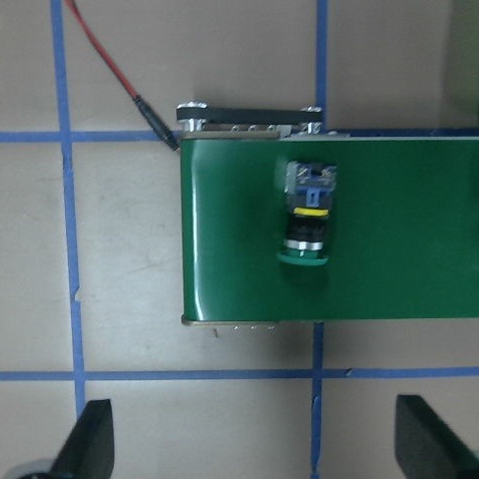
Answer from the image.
- What's the distance from the claw tips to the black connector seen at (162, 130)? In mm, please. Roughly is fine.
= 313
